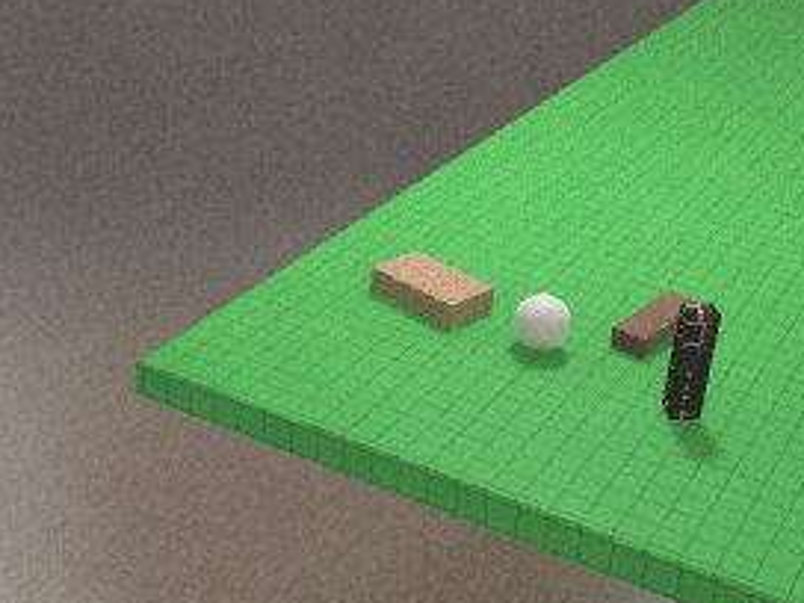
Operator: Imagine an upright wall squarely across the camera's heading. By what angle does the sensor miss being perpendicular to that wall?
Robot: about 63°
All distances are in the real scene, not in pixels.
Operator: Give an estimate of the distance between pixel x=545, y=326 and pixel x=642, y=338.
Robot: about 7.7 centimetres
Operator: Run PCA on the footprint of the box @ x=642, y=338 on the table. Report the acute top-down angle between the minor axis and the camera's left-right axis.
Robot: about 35°
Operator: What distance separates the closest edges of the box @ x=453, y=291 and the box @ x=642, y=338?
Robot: about 9.9 centimetres
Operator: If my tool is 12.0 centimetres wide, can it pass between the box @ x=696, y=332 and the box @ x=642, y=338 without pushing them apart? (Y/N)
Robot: N
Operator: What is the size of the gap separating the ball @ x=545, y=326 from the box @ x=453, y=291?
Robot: about 4.0 centimetres
